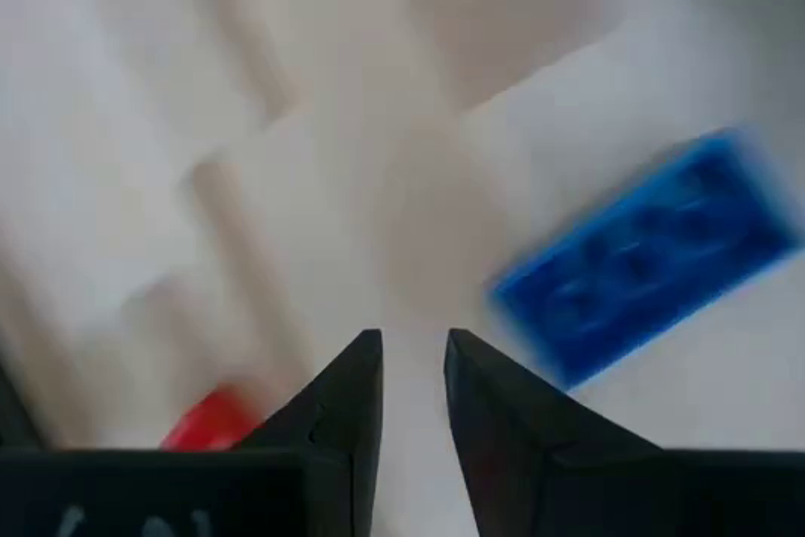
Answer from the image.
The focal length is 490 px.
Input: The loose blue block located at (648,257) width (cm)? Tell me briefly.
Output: It's about 3.6 centimeters across.
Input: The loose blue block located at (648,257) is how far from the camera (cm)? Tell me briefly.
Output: The camera is 12.7 centimeters from the loose blue block located at (648,257).
